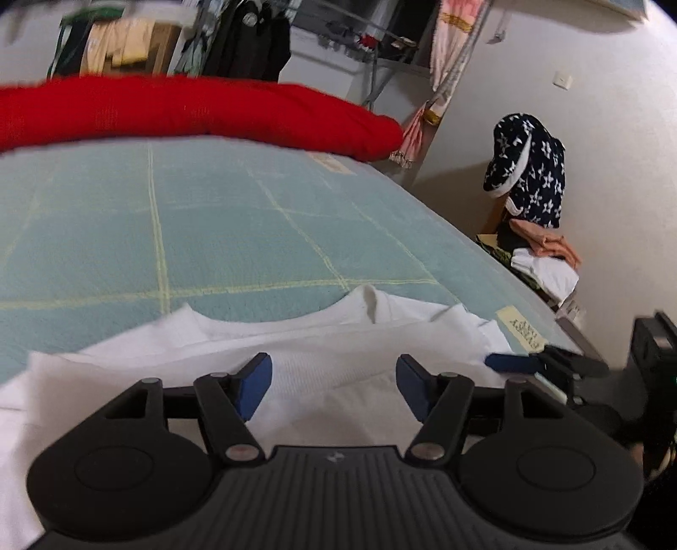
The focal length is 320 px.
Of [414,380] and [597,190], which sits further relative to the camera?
[597,190]

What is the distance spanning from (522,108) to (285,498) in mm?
1795

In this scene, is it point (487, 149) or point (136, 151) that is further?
point (487, 149)

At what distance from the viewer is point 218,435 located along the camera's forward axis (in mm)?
67

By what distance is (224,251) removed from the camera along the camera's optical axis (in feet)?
0.94

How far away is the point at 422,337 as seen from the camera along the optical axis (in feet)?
0.89

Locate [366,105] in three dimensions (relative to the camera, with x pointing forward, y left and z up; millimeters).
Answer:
(2181, -229, 1423)

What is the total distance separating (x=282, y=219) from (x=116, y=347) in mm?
263

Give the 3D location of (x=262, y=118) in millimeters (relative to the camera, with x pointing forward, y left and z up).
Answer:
(598, 160, 362)

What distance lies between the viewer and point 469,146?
152.8 centimetres

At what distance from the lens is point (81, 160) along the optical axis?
347 millimetres

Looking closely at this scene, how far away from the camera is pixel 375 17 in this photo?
1964 millimetres

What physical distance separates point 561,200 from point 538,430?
1.38 m

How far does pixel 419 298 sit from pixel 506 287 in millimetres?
237

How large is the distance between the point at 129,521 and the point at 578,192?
5.333ft

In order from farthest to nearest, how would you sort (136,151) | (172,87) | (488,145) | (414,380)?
1. (488,145)
2. (172,87)
3. (136,151)
4. (414,380)

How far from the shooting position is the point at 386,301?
0.30 meters

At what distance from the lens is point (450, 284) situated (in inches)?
15.94

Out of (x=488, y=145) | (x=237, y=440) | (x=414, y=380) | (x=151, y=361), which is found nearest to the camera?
(x=237, y=440)

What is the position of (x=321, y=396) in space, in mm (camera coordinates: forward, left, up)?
(189, 10, -68)

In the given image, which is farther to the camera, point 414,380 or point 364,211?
point 364,211

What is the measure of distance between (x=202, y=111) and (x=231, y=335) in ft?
1.71

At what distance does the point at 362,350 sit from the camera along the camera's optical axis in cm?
23.3
